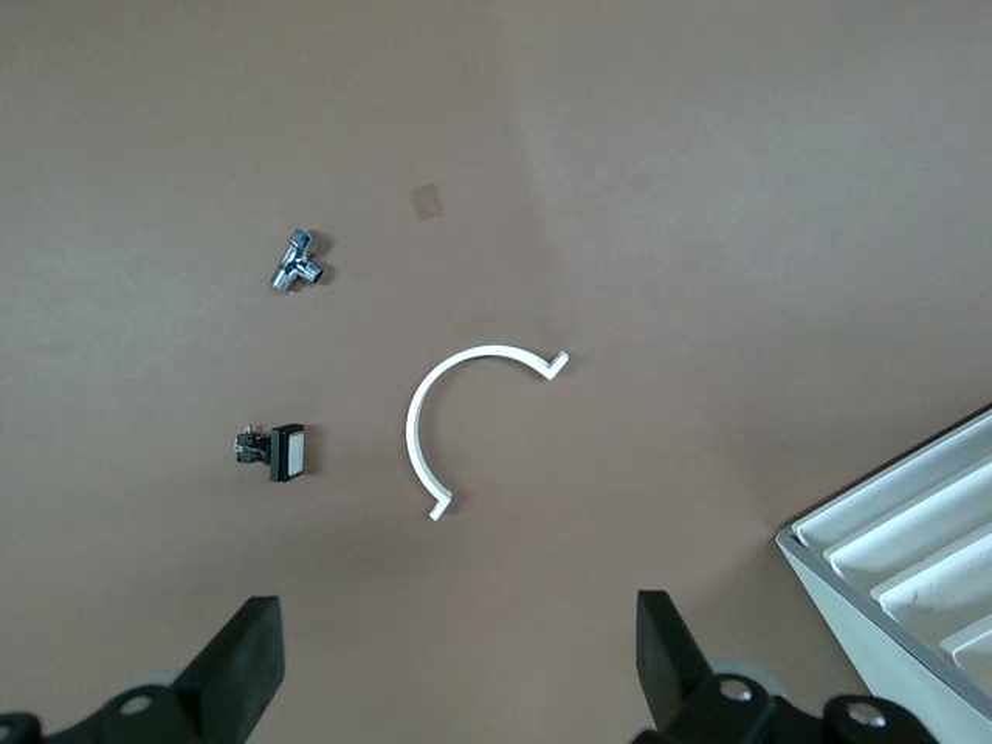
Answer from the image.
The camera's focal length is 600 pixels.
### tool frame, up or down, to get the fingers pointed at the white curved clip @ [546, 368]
Up

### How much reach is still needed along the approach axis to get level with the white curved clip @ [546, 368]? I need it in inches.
15 in

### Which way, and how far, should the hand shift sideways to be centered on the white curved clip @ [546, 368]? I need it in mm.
Right by 51 mm

